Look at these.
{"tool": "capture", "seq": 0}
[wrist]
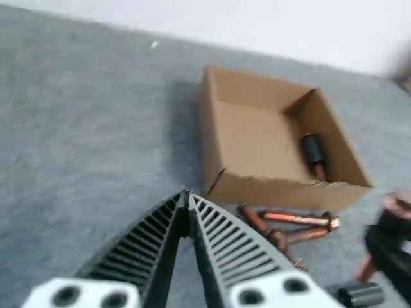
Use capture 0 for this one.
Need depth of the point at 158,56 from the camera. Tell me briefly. About 417 mm.
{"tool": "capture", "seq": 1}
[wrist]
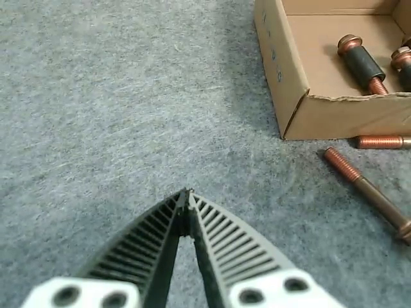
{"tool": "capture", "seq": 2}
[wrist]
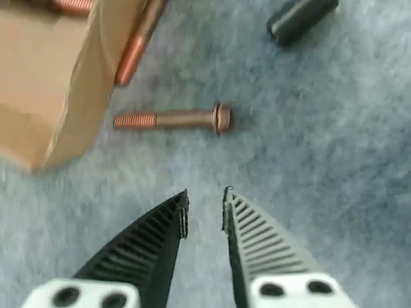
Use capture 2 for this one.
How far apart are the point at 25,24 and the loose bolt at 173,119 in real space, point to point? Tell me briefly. Around 122 mm, point to point.
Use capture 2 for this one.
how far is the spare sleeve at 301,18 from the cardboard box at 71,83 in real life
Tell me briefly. They're about 123 mm apart.
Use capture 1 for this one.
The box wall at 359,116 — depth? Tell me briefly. 189 mm from the camera.
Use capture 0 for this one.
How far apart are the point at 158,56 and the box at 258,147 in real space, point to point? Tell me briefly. It's about 201 mm.
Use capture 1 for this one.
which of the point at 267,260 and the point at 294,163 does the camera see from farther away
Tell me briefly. The point at 294,163 is more distant.
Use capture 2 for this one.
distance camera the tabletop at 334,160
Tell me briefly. 176 mm, roughly.
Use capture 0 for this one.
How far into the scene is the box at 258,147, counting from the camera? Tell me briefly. The box at 258,147 sits about 341 mm away.
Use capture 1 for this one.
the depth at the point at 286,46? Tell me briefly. It's about 196 mm away.
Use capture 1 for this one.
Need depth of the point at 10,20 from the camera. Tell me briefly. 287 mm or so.
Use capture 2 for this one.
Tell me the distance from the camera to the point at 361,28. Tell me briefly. 160 mm or so.
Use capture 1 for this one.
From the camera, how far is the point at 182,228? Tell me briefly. Somewhere near 121 mm.
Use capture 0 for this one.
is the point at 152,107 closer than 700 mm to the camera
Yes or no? yes
